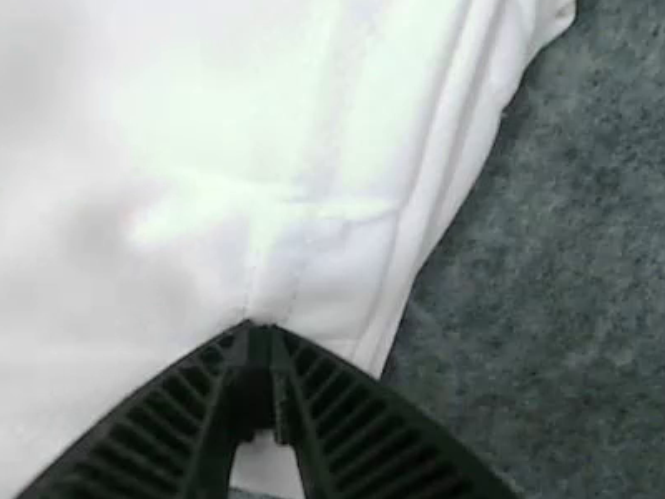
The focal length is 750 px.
**Question:** What's the depth to the spot at pixel (240,147)? (Unit: millimeters) Format: JSON
**Answer:** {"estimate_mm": 117}

**Question:** The spot at pixel (265,391) is how far from the camera? (Unit: millimeters) Format: JSON
**Answer:** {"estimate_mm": 119}

**Question:** What depth does the camera see the spot at pixel (231,218) at? (Unit: millimeters) Format: JSON
**Answer:** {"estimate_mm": 119}

